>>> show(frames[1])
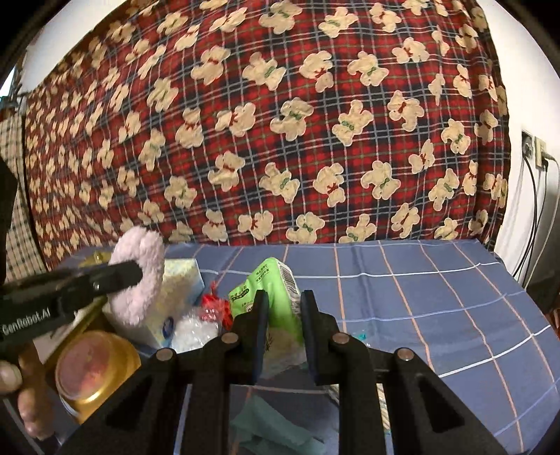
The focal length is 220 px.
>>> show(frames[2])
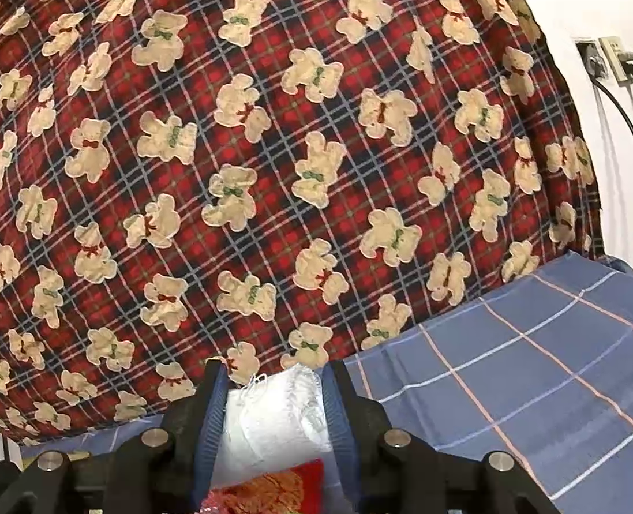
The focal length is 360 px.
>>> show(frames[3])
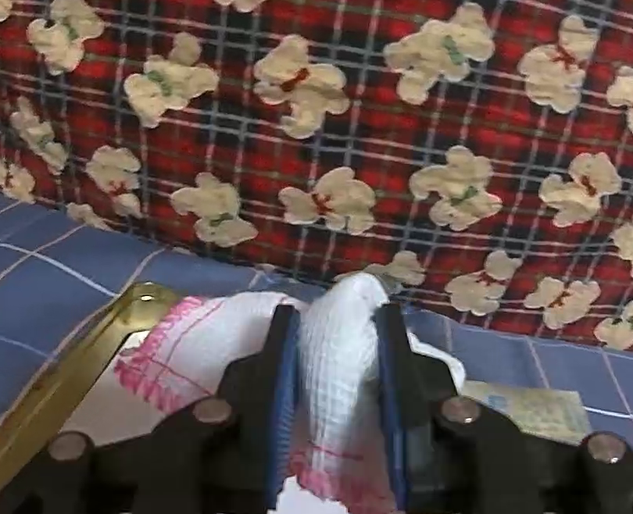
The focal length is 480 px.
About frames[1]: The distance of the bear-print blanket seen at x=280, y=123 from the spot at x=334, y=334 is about 338 millimeters.
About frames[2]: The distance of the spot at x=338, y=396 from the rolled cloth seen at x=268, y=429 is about 26 millimeters.
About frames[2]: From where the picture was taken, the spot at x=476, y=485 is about 62 millimeters away.
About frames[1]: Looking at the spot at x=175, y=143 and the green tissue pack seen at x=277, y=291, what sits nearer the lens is the green tissue pack seen at x=277, y=291.
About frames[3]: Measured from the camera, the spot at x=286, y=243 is 408 millimeters away.
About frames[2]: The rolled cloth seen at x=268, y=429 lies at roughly 100 millimeters from the camera.
